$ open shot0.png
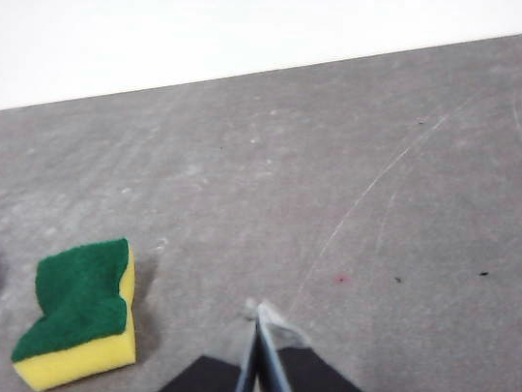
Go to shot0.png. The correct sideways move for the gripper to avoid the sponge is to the right.
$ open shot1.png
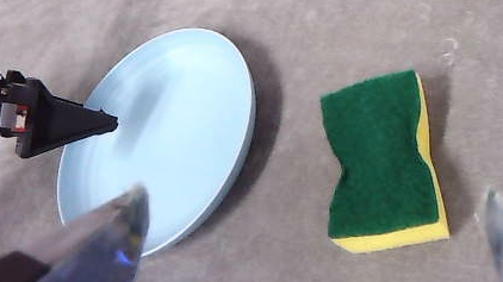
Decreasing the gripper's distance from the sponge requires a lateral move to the right.
